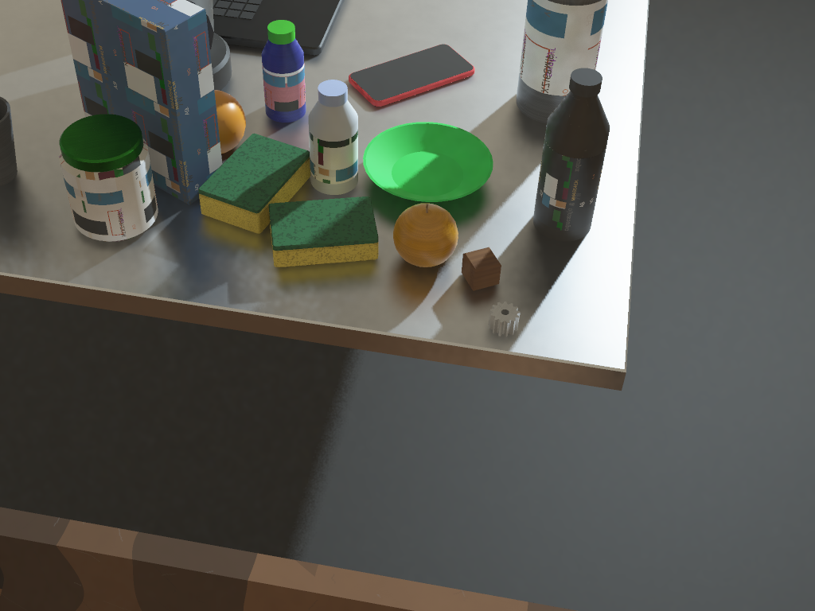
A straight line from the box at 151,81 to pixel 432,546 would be 42.1 inches long.
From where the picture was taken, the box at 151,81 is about 43.2 inches away.
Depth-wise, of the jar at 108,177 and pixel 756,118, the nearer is the jar at 108,177.
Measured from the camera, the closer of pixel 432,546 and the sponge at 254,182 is the sponge at 254,182.
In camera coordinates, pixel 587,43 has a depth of 48.8 inches.
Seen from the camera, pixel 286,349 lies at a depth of 87.4 inches.
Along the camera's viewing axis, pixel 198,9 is 41.9 inches out.
